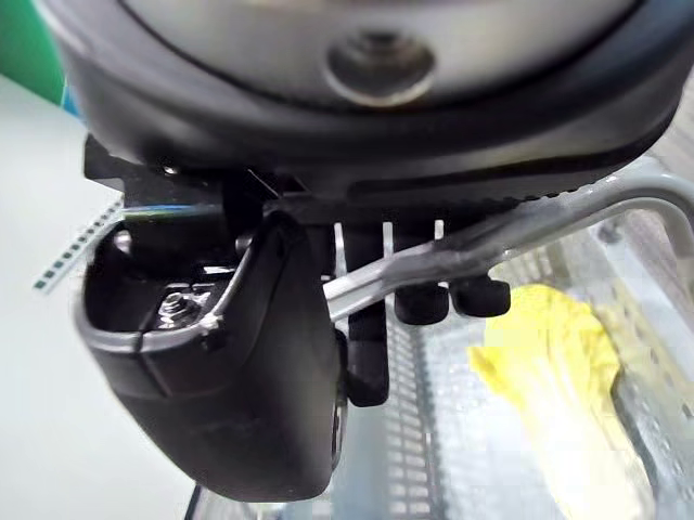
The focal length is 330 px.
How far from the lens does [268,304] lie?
0.06 metres

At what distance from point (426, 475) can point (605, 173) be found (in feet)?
1.12

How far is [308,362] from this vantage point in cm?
6.9

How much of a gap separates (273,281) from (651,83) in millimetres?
66

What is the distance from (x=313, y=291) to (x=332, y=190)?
0.077 ft

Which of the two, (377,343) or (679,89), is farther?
(377,343)

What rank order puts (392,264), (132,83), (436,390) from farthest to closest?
1. (436,390)
2. (392,264)
3. (132,83)

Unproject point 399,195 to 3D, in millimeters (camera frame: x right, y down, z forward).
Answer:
(9, -13, 63)

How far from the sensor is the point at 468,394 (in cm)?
33.9

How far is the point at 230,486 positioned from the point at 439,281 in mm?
77

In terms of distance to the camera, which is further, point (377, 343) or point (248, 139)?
point (377, 343)

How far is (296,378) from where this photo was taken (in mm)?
64

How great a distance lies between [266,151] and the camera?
0.05 m

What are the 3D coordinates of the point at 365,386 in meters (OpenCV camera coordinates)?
(0.004, 0.040, 0.108)

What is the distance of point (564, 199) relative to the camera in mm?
96

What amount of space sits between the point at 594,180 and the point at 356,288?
66 mm

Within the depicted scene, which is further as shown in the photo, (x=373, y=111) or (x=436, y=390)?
(x=436, y=390)

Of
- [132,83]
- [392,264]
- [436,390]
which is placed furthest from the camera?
[436,390]

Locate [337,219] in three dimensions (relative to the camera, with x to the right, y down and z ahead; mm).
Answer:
(-4, -12, 85)

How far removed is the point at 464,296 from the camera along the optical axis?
11.6 cm

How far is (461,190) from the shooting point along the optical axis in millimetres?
63

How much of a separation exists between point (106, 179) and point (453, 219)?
8.4 centimetres

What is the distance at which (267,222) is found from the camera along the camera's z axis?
6.2cm
